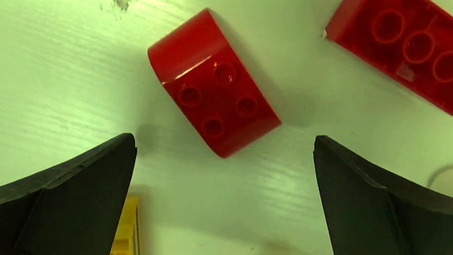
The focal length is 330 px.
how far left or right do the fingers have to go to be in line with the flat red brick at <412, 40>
Right 0.077 m
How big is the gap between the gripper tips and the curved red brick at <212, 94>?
0.027 m
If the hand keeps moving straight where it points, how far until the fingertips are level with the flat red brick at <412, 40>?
0.022 m
